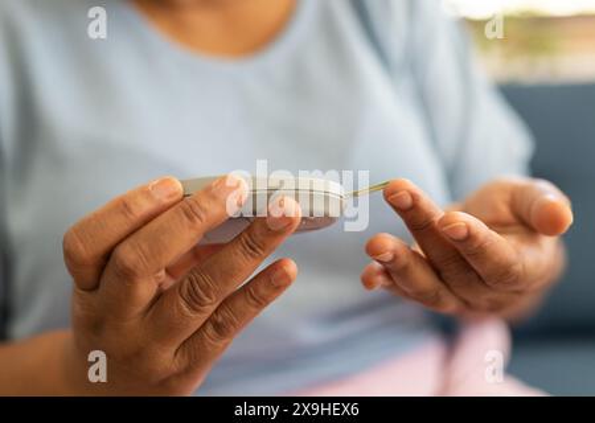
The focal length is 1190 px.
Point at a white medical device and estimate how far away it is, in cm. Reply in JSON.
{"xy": [261, 194], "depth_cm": 60.9}
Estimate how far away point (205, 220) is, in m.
0.609
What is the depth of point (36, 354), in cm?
76.2
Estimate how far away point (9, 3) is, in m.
0.842
